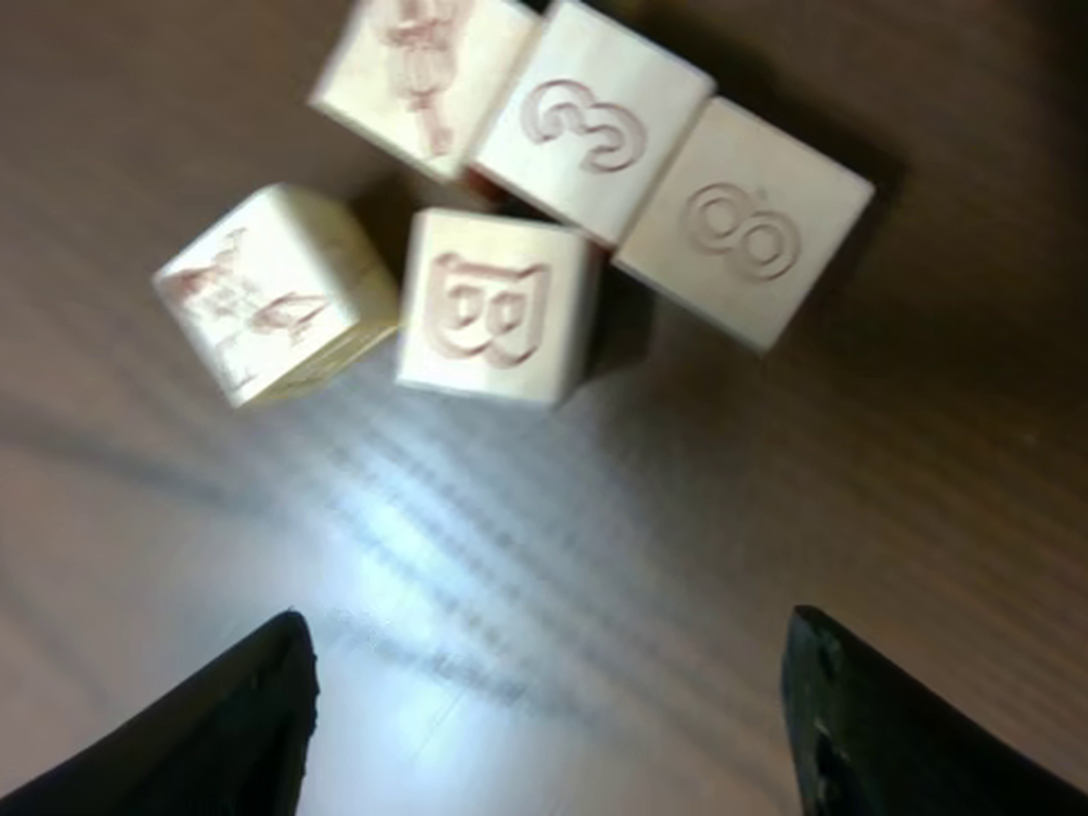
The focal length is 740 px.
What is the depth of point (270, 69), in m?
0.160
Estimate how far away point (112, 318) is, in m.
0.175
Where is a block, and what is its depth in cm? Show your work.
Position in the image: (755, 205)
Edge pixels: (691, 310), (796, 140)
Span in the image = √((796 - 691)² + (310 - 140)²) = 200 px
True span ≈ 3.1 cm
Distance = focal length × true span / span in the image = 740 × 3.1 / 200 = 11.5 cm
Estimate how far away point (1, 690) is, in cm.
19.5
